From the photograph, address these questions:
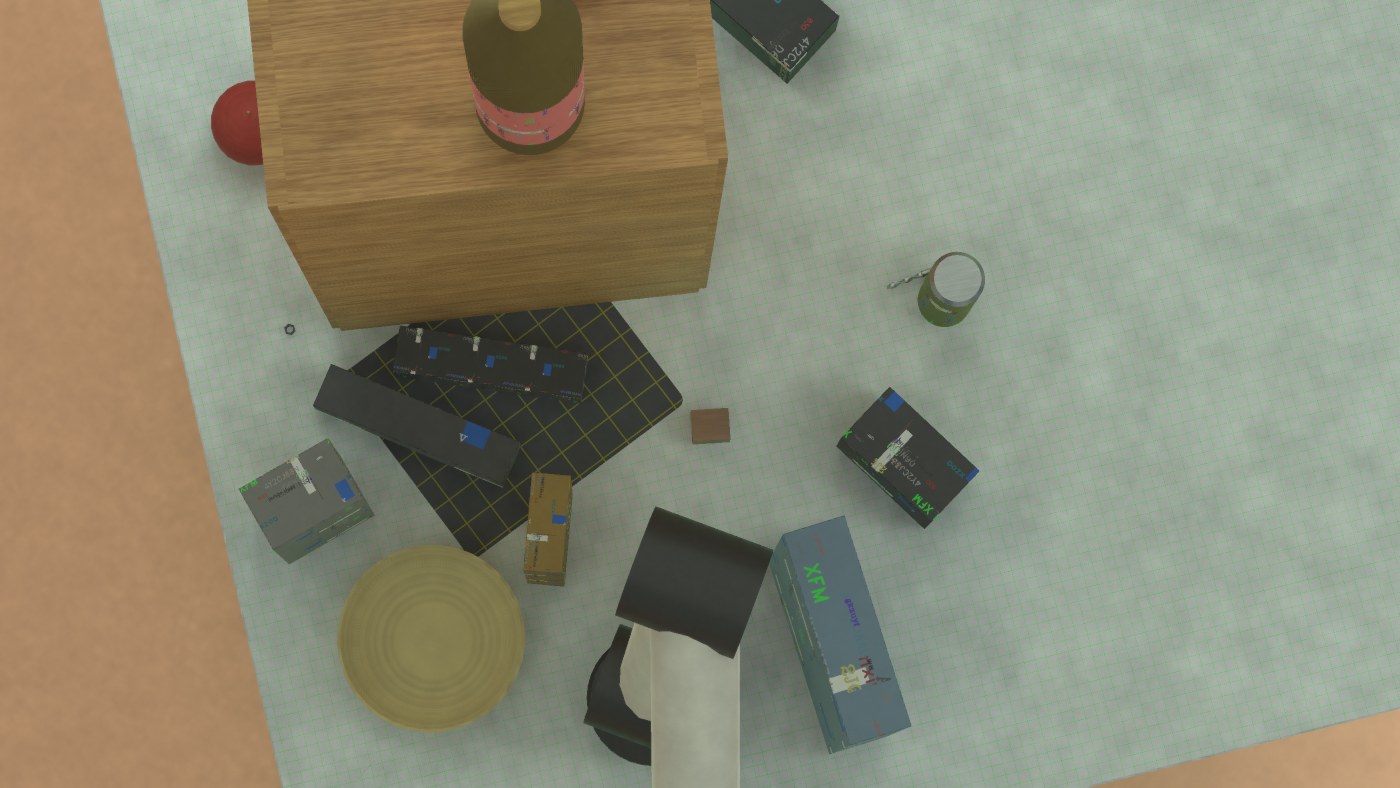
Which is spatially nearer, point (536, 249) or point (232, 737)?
point (536, 249)

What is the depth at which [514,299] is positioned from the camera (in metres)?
3.249

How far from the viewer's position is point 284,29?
2.712m

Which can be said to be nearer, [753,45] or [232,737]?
[753,45]

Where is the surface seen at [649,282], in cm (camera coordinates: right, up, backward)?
(-4.8, 10.7, -324.1)

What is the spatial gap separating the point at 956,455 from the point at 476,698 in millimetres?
518

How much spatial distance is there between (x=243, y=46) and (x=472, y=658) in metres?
0.649

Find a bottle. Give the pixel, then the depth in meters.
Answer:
(526, 71), 2.456 meters

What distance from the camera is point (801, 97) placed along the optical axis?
336.1 cm

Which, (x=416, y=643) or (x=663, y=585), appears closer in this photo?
(x=663, y=585)

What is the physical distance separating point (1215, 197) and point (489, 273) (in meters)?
0.759

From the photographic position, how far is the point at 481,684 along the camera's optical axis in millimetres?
3262

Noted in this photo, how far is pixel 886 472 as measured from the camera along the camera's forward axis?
324.3cm

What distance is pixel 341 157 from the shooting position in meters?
2.699

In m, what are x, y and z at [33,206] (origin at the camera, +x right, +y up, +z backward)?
(-0.840, 0.236, -4.259)

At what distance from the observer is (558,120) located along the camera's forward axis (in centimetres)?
261.0

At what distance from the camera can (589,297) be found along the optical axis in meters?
3.288

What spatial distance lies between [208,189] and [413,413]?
1.015ft
